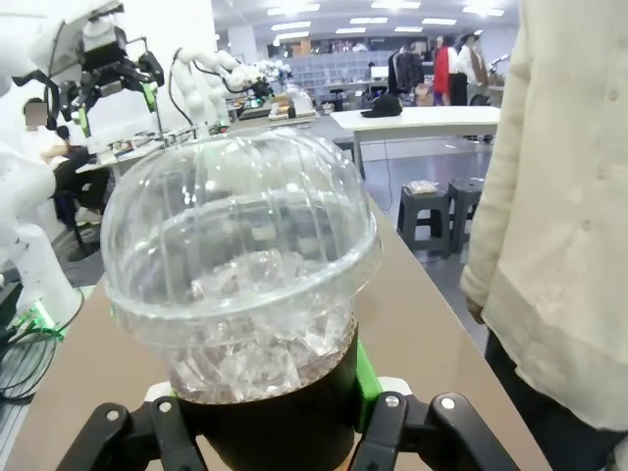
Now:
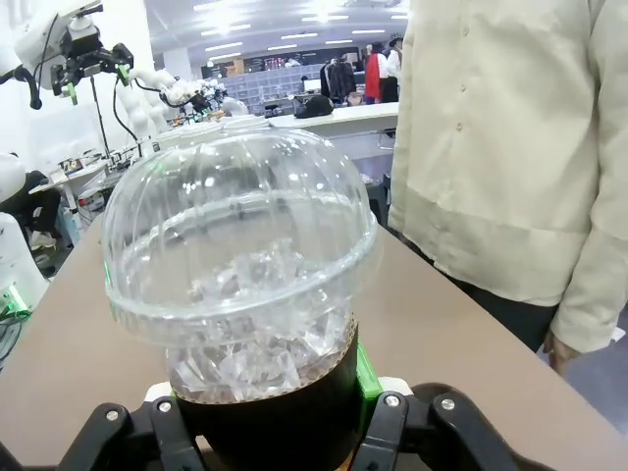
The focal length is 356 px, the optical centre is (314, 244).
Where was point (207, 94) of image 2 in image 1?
[271, 77]
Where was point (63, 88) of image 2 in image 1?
[73, 115]
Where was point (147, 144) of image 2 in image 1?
[203, 130]
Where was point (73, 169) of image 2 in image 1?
[123, 150]
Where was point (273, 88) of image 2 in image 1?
[339, 72]
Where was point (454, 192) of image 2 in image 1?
[553, 298]
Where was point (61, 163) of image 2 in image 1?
[111, 144]
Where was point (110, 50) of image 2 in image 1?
[135, 61]
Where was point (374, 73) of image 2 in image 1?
[443, 67]
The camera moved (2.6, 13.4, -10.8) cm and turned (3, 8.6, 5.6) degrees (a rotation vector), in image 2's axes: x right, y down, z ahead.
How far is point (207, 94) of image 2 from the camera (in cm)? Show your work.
Match in image 1: (271, 77)
Lens distortion: too large to triangulate
Estimated depth ~ 245.6 cm
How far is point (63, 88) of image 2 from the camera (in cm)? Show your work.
Match in image 1: (73, 115)
Lens distortion: too large to triangulate
Estimated depth ~ 42.4 cm
